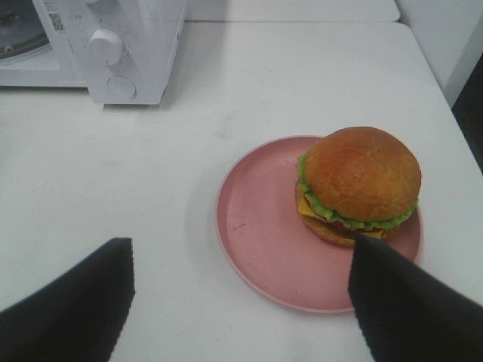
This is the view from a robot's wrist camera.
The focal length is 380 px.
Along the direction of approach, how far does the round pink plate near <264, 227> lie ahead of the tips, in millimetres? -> 251 mm from the fingertips.
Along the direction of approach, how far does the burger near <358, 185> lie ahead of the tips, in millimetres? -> 193 mm from the fingertips.
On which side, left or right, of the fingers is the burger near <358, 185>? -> Easy: right.
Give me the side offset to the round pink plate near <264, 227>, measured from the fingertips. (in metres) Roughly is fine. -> 0.03 m right, roughly.
